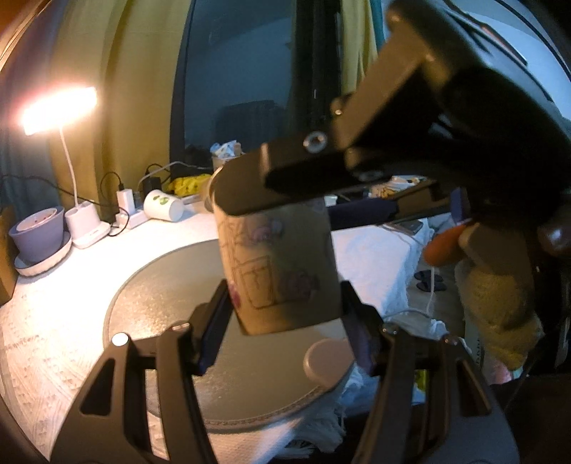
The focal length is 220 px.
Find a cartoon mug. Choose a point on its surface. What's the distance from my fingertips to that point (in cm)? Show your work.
Where the fingertips would meet: pixel (284, 289), depth ≈ 13.1 cm
Cartoon mug: pixel (278, 255), depth ≈ 9.5 cm
Forward = object depth - fingertip depth = 9.5 - 13.1 = -3.6 cm
Right of the fingertips ≈ -0.2 cm
Down from the fingertips ≈ -2.5 cm
Total distance = sqrt(forward^2 + right^2 + down^2) = sqrt((-3.6)^2 + (-0.2)^2 + (-2.5)^2) = 4.4 cm
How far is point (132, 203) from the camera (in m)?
0.436
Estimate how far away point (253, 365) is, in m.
0.173
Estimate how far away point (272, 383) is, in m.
0.157
